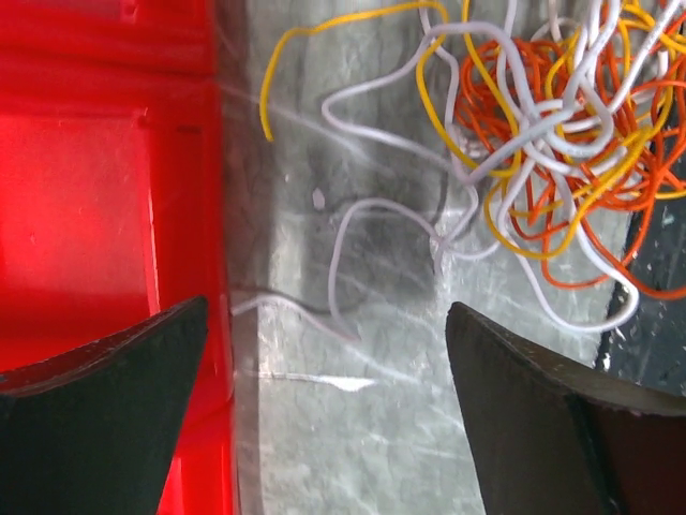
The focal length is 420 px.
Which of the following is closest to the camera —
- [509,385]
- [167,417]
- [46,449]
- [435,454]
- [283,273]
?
[46,449]

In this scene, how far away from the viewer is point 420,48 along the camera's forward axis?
0.525 ft

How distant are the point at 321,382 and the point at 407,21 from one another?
158mm

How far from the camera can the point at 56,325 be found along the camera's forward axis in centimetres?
18.9

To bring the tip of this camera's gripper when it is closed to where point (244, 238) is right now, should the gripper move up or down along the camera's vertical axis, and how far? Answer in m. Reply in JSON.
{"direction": "up", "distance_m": 0.027}

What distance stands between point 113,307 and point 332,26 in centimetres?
15.1

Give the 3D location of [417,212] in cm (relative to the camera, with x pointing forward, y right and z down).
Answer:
(17.7, 3.2, -2.0)

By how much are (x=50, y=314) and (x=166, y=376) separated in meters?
0.11

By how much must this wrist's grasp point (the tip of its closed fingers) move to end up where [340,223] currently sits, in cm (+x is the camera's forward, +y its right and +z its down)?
(3.0, 0.5, -3.3)

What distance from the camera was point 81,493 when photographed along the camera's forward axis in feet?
0.26

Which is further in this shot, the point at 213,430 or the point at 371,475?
the point at 371,475

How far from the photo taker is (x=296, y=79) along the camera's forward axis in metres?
0.16

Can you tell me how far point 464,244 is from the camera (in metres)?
0.18

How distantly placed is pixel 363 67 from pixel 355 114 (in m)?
0.02

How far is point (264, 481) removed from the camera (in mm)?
215

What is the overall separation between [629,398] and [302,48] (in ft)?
0.50

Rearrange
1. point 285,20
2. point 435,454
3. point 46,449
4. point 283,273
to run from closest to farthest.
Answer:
point 46,449, point 285,20, point 283,273, point 435,454

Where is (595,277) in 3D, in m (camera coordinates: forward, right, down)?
(0.184, 0.113, 0.008)

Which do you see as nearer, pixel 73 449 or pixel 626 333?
pixel 73 449

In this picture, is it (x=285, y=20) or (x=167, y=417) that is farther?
(x=285, y=20)

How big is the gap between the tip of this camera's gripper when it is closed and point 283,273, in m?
0.04

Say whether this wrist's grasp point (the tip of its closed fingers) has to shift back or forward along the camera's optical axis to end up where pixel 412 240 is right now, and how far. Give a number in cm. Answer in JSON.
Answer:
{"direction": "forward", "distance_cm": 3.1}

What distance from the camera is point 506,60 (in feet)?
0.48

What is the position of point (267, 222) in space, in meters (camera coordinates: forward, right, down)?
(0.179, -0.032, -0.016)

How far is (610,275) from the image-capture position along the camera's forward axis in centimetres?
18.3

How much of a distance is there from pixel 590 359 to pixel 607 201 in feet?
0.25

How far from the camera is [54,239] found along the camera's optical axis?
179 mm
